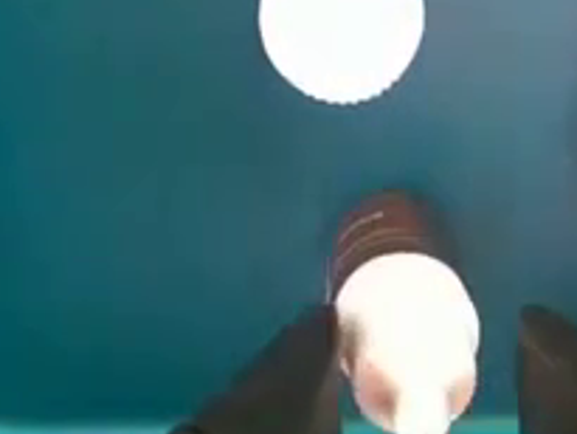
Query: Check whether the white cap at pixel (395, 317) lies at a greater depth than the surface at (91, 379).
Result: Nope.
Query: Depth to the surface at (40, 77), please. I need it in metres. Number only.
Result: 0.139
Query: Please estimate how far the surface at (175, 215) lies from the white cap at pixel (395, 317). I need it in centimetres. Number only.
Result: 5.1
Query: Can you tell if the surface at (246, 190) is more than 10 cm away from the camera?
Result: Yep.
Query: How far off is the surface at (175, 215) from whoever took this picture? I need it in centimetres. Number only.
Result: 14.5
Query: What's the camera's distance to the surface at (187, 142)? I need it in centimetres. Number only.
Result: 14.1
